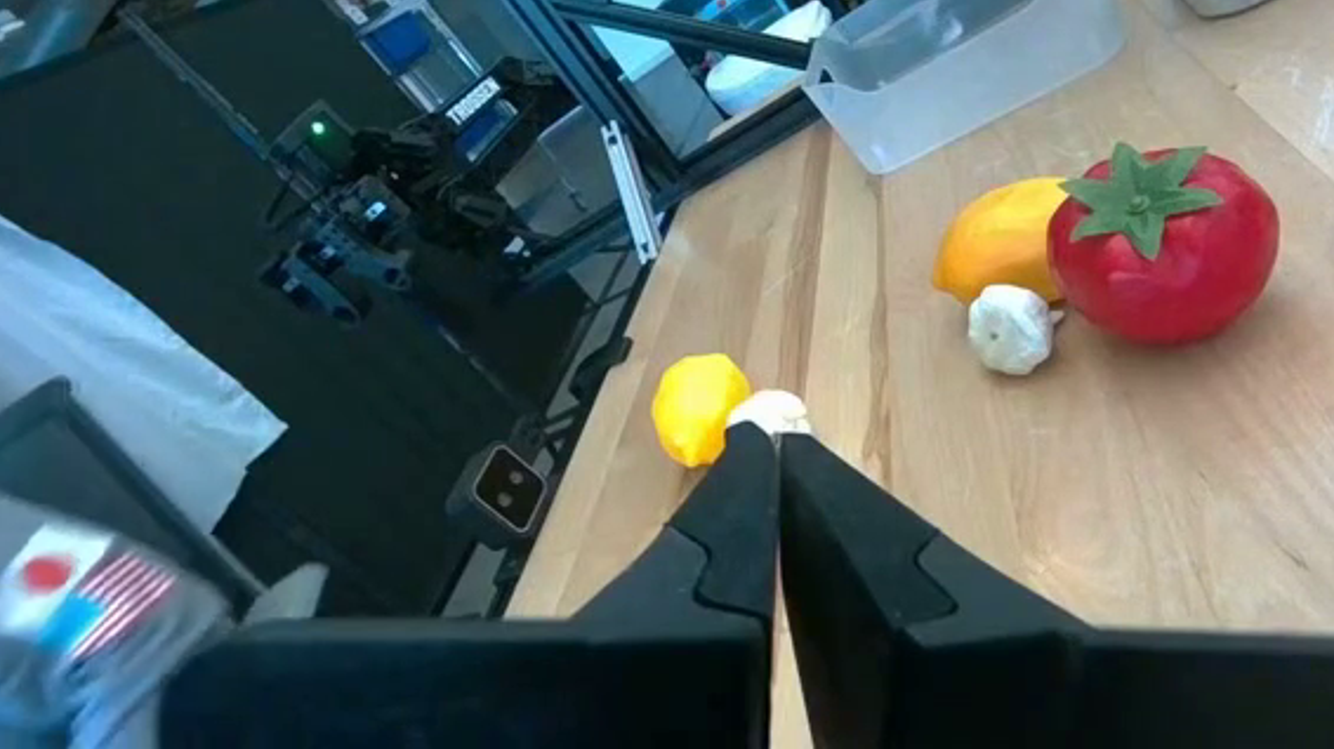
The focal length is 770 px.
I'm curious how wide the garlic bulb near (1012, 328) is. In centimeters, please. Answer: Roughly 3.3 cm
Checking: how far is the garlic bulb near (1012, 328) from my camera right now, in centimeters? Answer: Roughly 29.9 cm
